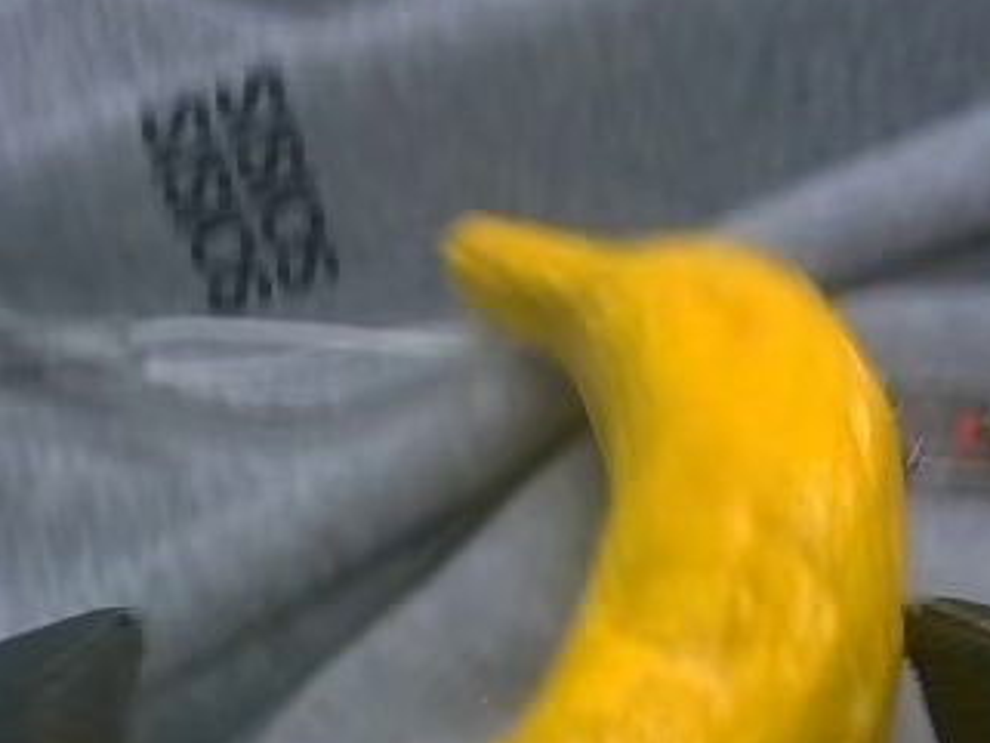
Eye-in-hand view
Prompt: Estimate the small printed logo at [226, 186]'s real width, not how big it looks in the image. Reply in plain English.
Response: Close to 0.8 in.

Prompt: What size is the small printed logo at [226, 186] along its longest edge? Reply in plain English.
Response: I'd say 1.2 in.

